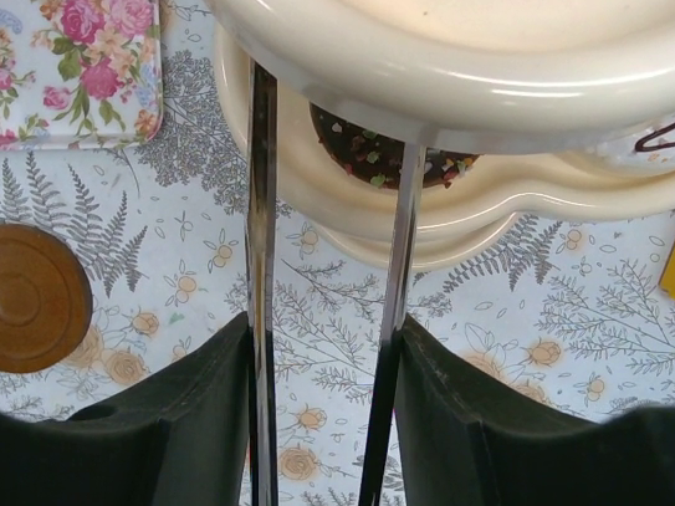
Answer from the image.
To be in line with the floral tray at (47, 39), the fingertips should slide 18.8 centimeters left.
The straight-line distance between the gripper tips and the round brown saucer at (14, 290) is 30.0 centimeters.
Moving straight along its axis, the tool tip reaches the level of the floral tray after 23.8 centimeters.
